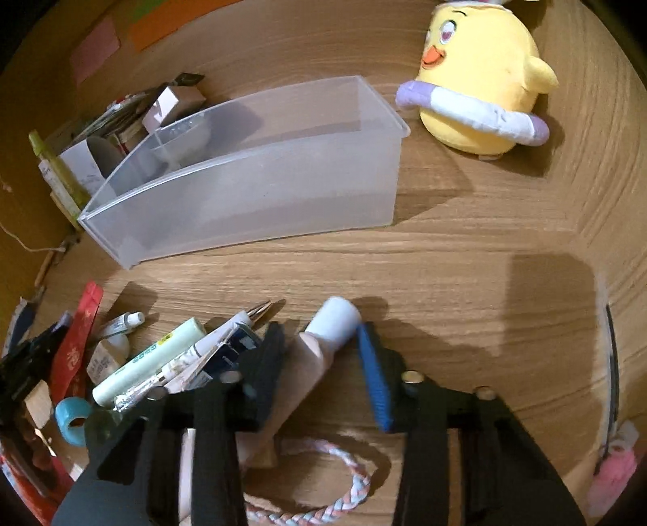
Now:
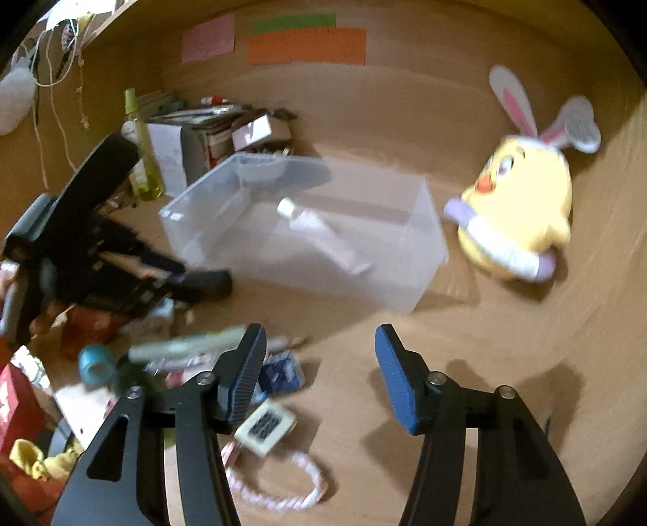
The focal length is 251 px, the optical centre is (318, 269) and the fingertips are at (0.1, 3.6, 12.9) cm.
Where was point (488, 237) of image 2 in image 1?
[461, 105]
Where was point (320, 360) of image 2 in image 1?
[302, 320]
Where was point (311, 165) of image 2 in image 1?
[235, 109]
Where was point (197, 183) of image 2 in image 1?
[115, 172]
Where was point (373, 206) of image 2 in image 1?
[313, 126]
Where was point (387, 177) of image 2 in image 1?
[317, 87]
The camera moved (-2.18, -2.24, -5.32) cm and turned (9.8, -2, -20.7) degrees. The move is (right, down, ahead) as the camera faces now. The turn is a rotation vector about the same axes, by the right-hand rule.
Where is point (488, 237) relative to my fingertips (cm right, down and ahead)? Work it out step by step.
In image 1: (461, 105)
Lens distortion: too large to triangulate
Depth ~ 20.1 cm
Right of the camera ~ 16.5 cm
Down from the camera ~ -3.1 cm
Offset = (right, down, depth) - fingertips = (16.5, -3.1, 20.1) - (0.1, 3.6, 12.9) = (16.4, -6.7, 7.2) cm
Between the fingers? no
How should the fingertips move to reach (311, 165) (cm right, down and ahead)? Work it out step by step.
In image 1: (235, 109)
Lens distortion: too large to triangulate
Depth ~ 30.5 cm
Right of the camera ~ -0.8 cm
Down from the camera ~ -13.4 cm
Offset = (right, down, depth) - fingertips = (-0.8, -13.4, 30.5) - (0.1, 3.6, 12.9) = (-0.9, -17.0, 17.6) cm
Between the fingers? no
